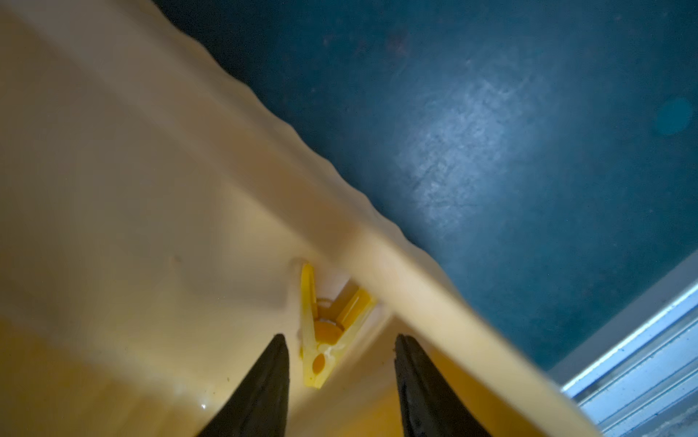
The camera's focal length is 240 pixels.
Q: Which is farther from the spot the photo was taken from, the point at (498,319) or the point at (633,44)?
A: point at (498,319)
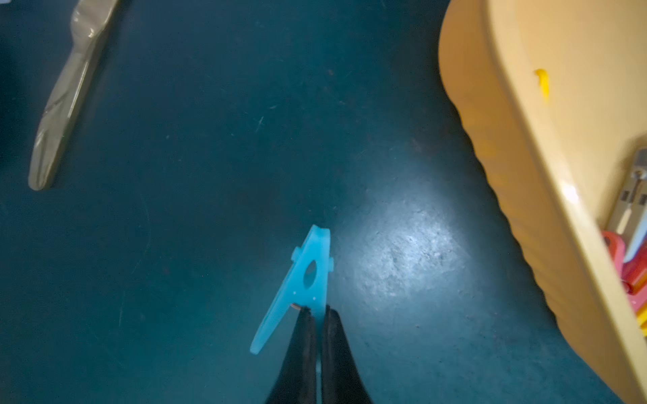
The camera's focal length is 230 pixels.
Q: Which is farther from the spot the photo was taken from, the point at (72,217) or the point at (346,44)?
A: point at (72,217)
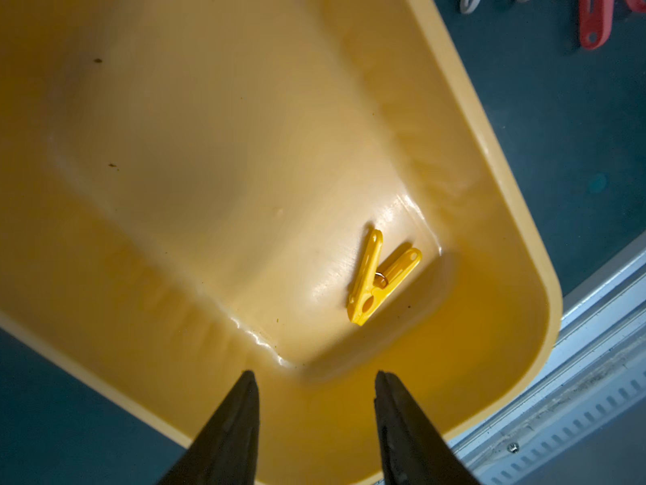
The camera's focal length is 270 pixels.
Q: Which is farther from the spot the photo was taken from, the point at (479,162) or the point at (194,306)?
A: point at (194,306)
